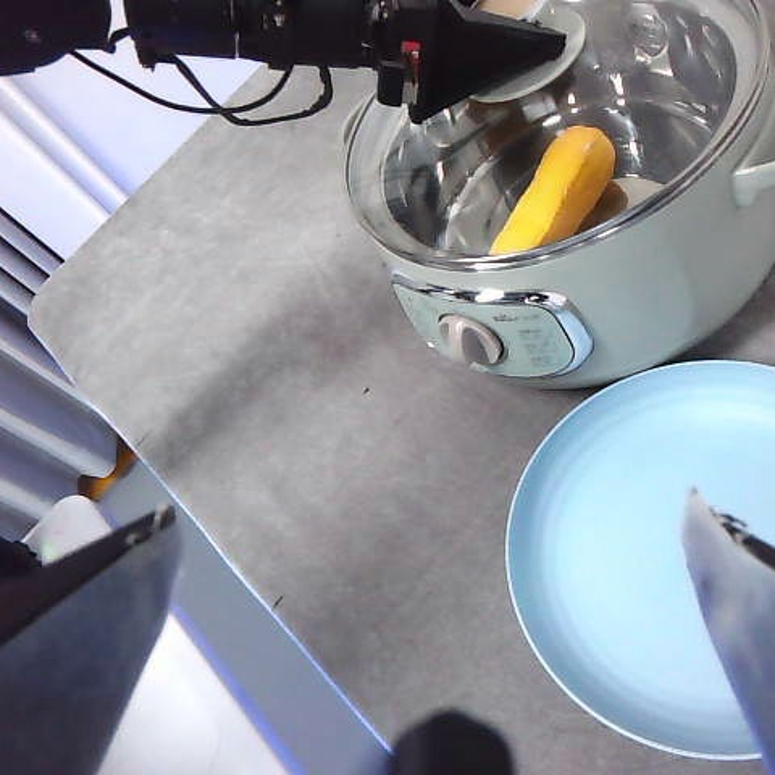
> Ranked by vertical place in the image, with rank 1 nearest the top edge, which of the lid or the steamer has the higher-numbered rank?
the steamer
> If the gripper visits the steamer and then comes home, is the homeward part of the trip rightward as seen from the wrist camera?
no
> Taking rightward in the camera view as positive, is the sideways position of the lid minus that of the gripper negative or positive?
positive
